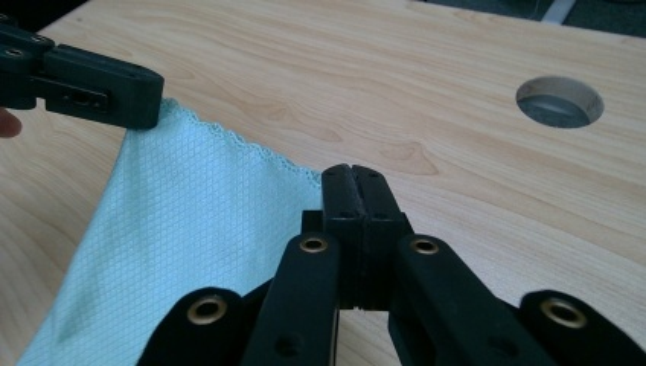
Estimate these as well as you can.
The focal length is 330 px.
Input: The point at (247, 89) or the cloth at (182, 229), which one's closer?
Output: The cloth at (182, 229).
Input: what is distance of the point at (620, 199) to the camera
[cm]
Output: 17.4 centimetres.
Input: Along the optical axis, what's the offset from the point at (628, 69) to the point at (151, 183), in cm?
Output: -7.5 centimetres.
